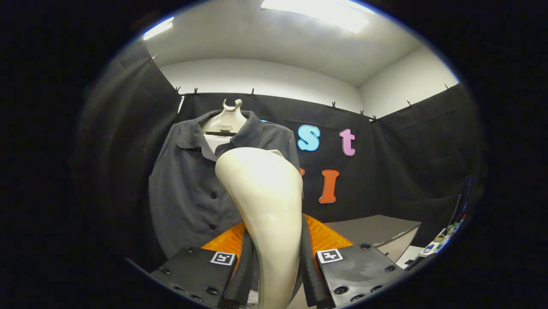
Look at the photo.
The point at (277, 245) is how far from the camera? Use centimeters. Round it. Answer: 9cm
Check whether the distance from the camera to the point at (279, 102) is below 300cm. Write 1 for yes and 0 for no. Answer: 1
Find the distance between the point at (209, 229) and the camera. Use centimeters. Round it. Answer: 29cm
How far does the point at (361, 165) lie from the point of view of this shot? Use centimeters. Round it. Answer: 122cm
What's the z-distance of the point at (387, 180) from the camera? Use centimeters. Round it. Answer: 111cm
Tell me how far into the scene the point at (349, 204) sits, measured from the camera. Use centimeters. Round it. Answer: 113cm
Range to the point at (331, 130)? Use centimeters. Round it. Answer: 122cm
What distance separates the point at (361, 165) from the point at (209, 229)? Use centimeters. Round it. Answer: 138cm
